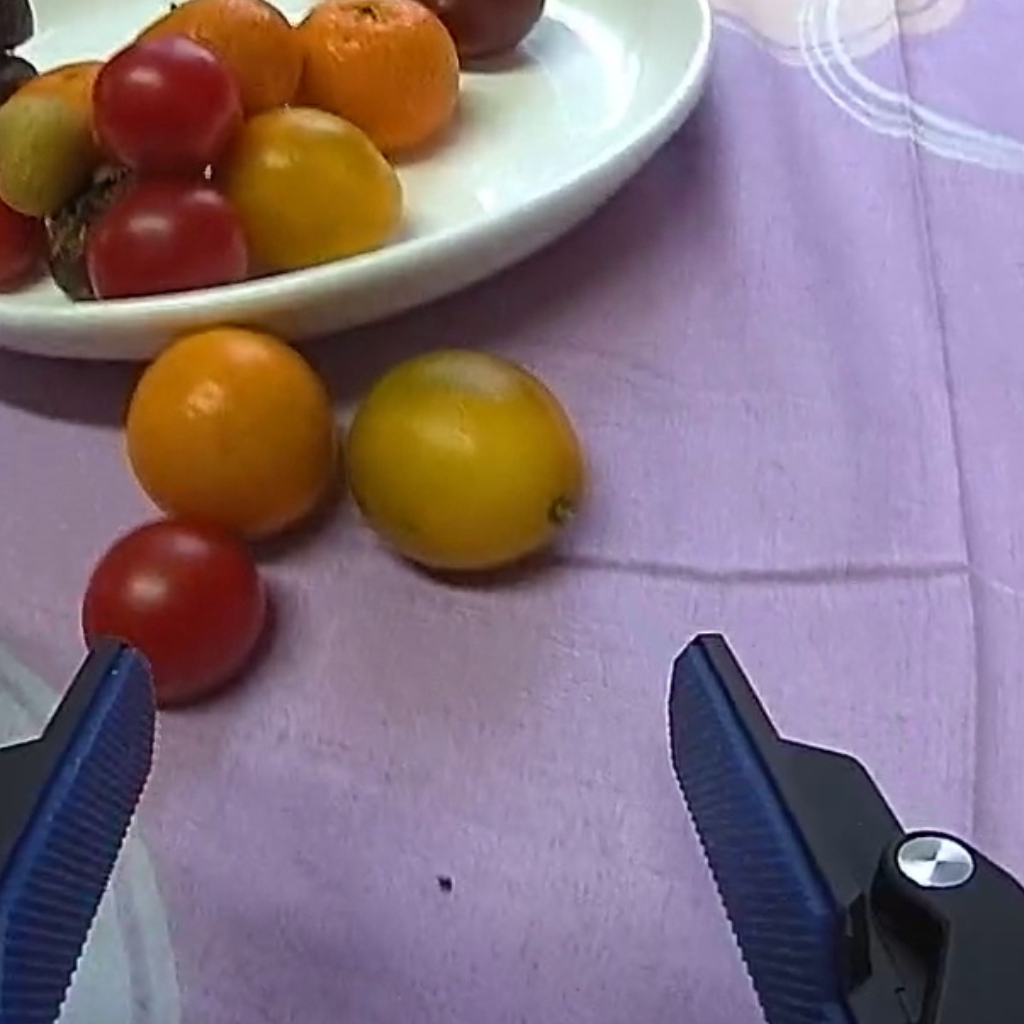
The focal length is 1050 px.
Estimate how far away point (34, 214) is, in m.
0.227
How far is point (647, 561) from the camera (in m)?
0.180
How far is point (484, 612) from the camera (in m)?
0.178
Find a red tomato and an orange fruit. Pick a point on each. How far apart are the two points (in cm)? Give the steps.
Red tomato: at (177, 595), depth ≈ 16.0 cm
Orange fruit: at (225, 418), depth ≈ 17.3 cm
Offset in the image plane ≈ 2.8 cm
Depth offset = 17.3 - 16.0 = 1.3 cm
Total distance = √(offset in the image plane² + depth offset²) = √(2.8² + 1.3²) = 3.1 cm
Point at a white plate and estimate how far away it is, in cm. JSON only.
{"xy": [556, 126], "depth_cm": 26.6}
